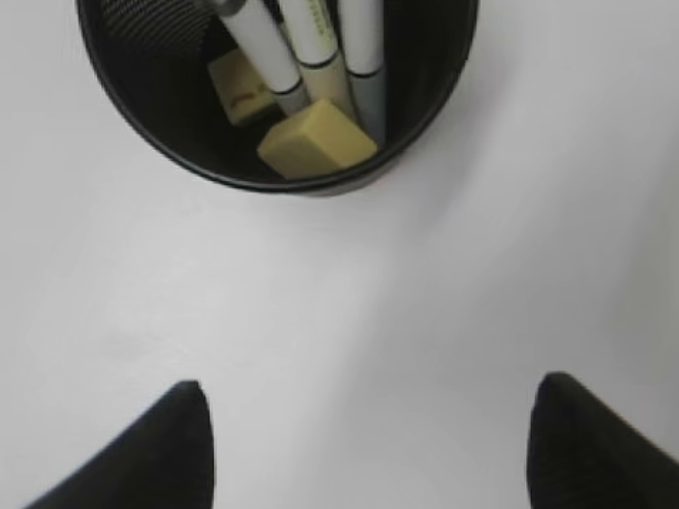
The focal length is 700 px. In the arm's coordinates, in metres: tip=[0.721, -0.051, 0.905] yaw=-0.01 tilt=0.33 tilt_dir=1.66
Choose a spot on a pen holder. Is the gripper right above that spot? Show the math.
Pen holder: pixel (153, 40)
Spot straight below the gripper: (377, 321)
Gap right in the picture ≈ -0.059 m
Gap up in the picture ≈ 0.083 m
Picture right, in the arm's axes = (cos(yaw), sin(yaw)) = (cos(-0.01), sin(-0.01)) = (1.000, -0.010)
Picture up, in the arm's axes = (-sin(yaw), cos(yaw)) = (0.010, 1.000)
Move = gap right × picture right + gap up × picture up = -0.059 × (1.000, -0.010) + 0.083 × (0.010, 1.000) = (-0.058, 0.084) m
Target = tip + move = (0.721, -0.051) + (-0.058, 0.084) = (0.663, 0.033) m
Distance to move = √((-0.058)² + 0.084²) = 0.102 m
Lined up (within 0.02 m)? 0.102 ≥ 0.02, so no
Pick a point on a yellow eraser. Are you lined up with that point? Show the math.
Yellow eraser: pixel (244, 97)
Spot straight below the gripper: (377, 321)
Gap right in the picture ≈ -0.044 m
Gap up in the picture ≈ 0.076 m
Picture right, in the arm's axes = (cos(yaw), sin(yaw)) = (cos(-0.01), sin(-0.01)) = (1.000, -0.010)
Picture up, in the arm's axes = (-sin(yaw), cos(yaw)) = (0.010, 1.000)
Move = gap right × picture right + gap up × picture up = -0.044 × (1.000, -0.010) + 0.076 × (0.010, 1.000) = (-0.043, 0.076) m
Target = tip + move = (0.721, -0.051) + (-0.043, 0.076) = (0.678, 0.025) m
Distance to move = √((-0.043)² + 0.076²) = 0.087 m
Lined up (within 0.02 m)? 0.087 ≥ 0.02, so no
